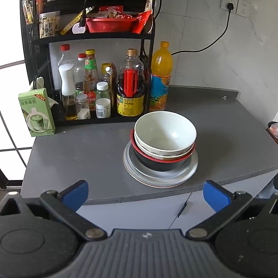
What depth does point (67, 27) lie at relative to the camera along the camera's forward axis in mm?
476

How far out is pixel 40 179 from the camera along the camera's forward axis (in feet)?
1.420

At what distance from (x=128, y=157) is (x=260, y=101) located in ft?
3.422

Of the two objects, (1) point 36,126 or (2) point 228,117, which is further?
(2) point 228,117

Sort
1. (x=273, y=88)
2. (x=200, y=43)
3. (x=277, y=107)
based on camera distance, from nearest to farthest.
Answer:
(x=200, y=43) < (x=273, y=88) < (x=277, y=107)

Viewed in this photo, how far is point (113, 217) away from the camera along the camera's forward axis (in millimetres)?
509

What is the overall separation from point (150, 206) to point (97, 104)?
1.265 ft

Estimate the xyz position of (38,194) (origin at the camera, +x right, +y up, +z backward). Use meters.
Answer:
(-0.269, -0.146, -0.398)

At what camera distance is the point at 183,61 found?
73.2 centimetres

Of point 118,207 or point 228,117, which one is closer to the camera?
point 118,207

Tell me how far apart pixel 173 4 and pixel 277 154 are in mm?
762

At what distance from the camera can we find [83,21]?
16.25 inches

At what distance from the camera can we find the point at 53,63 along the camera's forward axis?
2.064 feet

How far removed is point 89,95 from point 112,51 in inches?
8.67

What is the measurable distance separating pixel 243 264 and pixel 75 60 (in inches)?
28.39

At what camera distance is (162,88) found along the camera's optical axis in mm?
611

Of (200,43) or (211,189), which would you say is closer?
(211,189)

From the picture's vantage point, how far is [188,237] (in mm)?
56

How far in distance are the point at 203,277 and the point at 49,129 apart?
0.615 metres

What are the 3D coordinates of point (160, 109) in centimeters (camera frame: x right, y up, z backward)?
(8.2, 11.6, -67.5)

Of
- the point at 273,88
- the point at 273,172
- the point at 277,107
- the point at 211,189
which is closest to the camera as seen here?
the point at 211,189

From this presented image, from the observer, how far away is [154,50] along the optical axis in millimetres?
674

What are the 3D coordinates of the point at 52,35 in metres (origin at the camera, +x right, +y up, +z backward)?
(-0.282, 0.330, -0.441)
